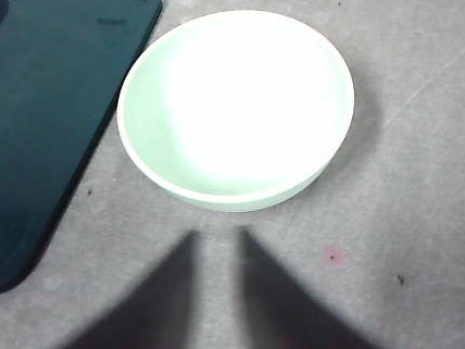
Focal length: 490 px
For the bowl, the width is 134 mm.
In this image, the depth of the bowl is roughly 349 mm.
